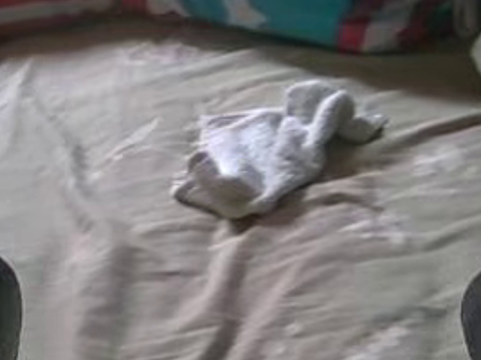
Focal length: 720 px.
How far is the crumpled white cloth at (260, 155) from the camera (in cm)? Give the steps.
Real size ~ 19.2 cm
Endpoints: (174, 186), (374, 115)
Size in pixels = sqrt((374 - 174)**2 + (186 - 115)**2) = 212 px
Depth = focal length * real size / size in pixels = 720 * 19.2 / 212 = 65.2 cm
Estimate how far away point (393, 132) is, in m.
0.639
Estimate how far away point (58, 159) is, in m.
0.753
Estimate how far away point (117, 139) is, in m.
0.752
